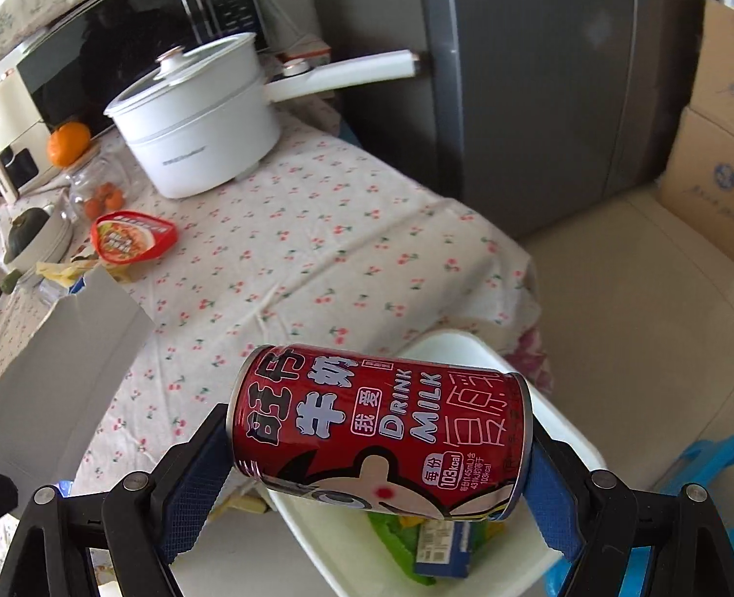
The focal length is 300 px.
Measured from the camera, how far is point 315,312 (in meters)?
0.278

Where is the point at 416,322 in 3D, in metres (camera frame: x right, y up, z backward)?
(0.041, -0.020, -0.274)

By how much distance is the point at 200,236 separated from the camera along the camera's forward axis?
0.361 metres

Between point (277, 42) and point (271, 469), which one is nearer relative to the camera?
point (271, 469)

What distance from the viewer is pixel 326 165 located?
389mm

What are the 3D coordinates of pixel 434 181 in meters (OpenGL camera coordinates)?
(0.116, 0.199, -0.542)

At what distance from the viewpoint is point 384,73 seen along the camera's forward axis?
369 mm

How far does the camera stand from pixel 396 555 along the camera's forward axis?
329mm

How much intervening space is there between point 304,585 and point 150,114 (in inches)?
27.27

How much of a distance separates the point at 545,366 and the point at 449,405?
0.364 meters

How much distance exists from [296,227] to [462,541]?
380 mm

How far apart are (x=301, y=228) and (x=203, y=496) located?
288 mm

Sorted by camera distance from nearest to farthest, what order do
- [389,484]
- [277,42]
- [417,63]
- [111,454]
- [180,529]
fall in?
[180,529]
[389,484]
[111,454]
[417,63]
[277,42]

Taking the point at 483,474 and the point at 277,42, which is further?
the point at 277,42

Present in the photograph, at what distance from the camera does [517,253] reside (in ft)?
0.941

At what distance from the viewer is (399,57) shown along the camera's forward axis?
1.148ft

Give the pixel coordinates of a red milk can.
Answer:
[379,428]

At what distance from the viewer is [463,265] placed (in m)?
0.278
